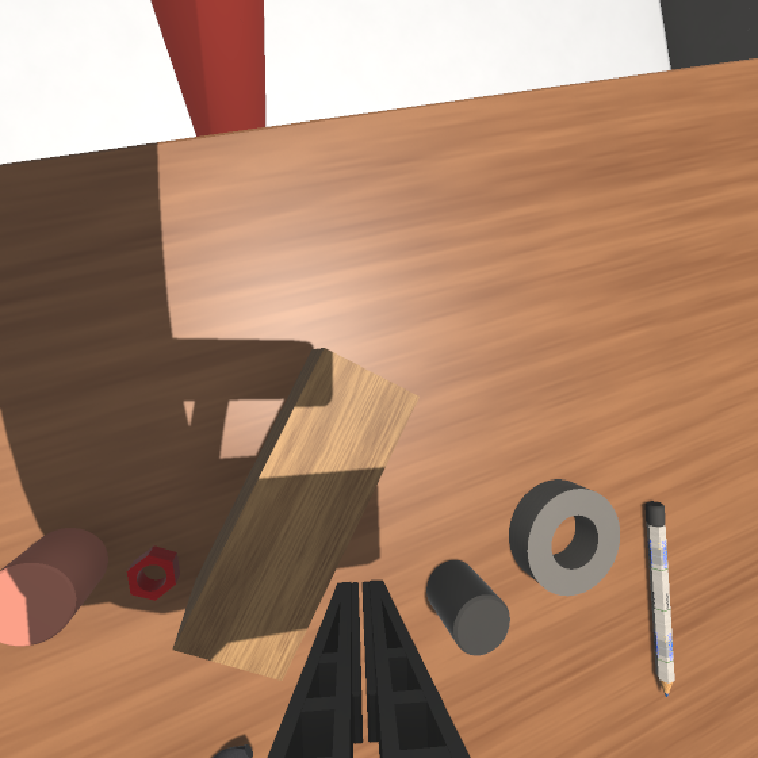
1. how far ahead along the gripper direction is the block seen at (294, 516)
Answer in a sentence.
Counting only the direction the gripper points, the block seen at (294, 516) is ahead of the jaw tips by 5.8 cm.
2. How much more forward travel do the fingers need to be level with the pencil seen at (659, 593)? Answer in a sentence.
The axial distance from the jaws to the pencil seen at (659, 593) is 14.3 cm.
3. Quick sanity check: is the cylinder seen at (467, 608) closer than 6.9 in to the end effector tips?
yep
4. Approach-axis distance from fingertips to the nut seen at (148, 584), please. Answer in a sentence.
Along the tool axis, the nut seen at (148, 584) sits beyond the tool tip by 9.0 cm.
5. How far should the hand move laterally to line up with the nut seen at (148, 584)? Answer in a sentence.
With respect to the gripper tips, the lateral displacement of the nut seen at (148, 584) is 9.9 cm left.
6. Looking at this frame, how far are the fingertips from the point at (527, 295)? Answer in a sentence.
From the fingertips, the distance to the point at (527, 295) comes to 19.5 cm.
